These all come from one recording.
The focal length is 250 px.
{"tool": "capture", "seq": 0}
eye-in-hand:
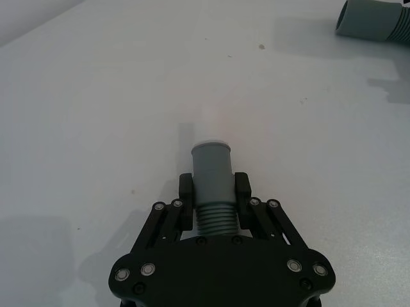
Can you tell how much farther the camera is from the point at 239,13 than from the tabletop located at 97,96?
Something like 0.051 m.

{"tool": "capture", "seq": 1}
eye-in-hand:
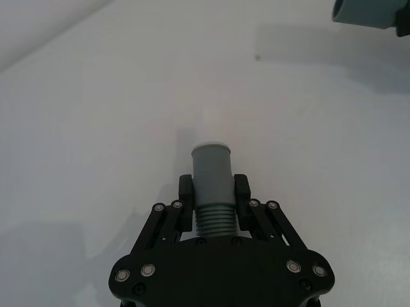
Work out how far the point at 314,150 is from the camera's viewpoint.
0.185 m from the camera.

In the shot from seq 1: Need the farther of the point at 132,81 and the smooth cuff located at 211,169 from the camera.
The more distant is the point at 132,81.

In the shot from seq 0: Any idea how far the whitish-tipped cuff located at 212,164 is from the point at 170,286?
Looks like 0.082 m.

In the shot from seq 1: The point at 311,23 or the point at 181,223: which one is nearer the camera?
The point at 181,223 is closer to the camera.

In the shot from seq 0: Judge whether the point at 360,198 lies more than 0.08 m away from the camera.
yes

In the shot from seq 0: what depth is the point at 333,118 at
Its depth is about 0.199 m.

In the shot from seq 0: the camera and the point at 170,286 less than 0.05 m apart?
no

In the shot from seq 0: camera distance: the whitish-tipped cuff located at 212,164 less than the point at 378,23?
yes

